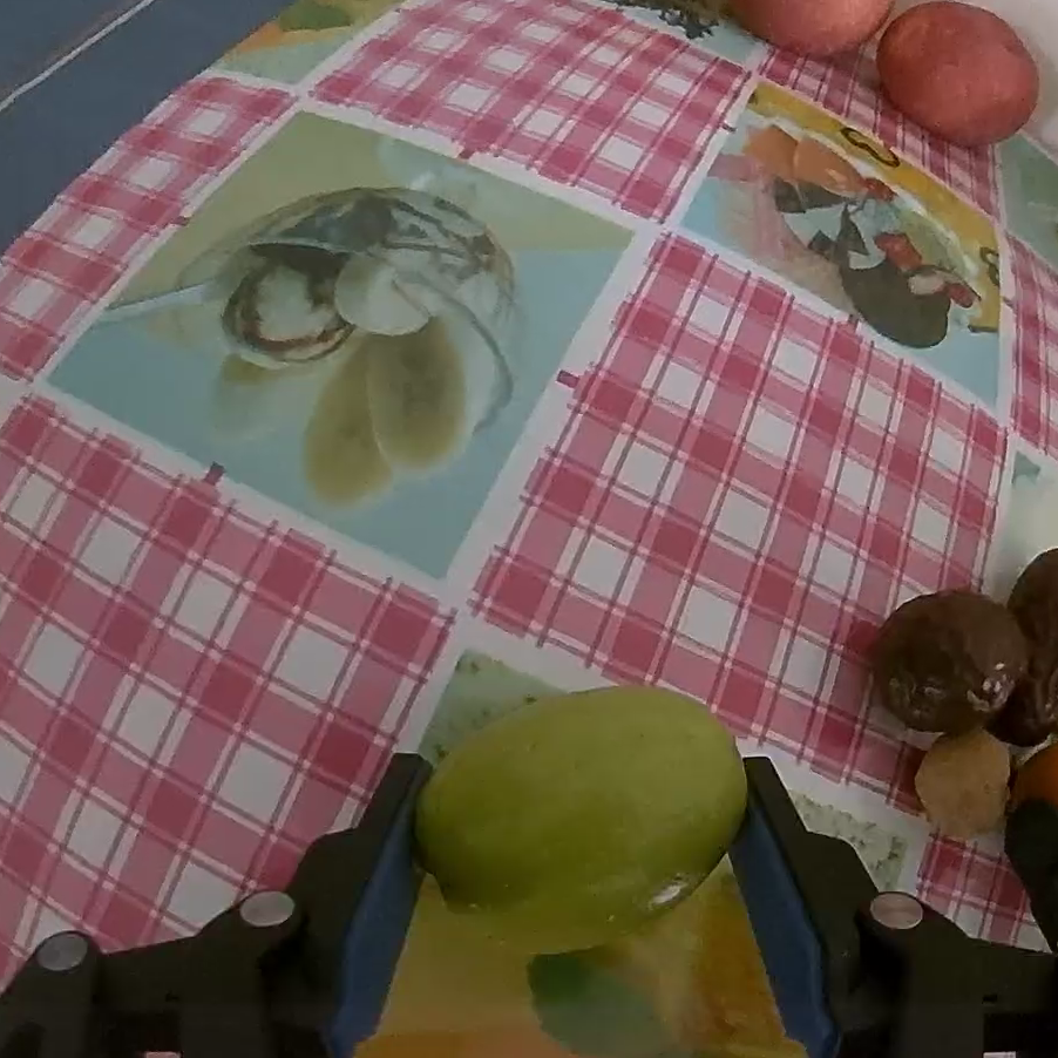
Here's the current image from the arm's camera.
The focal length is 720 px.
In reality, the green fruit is 5 cm wide.
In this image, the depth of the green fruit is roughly 9 cm.
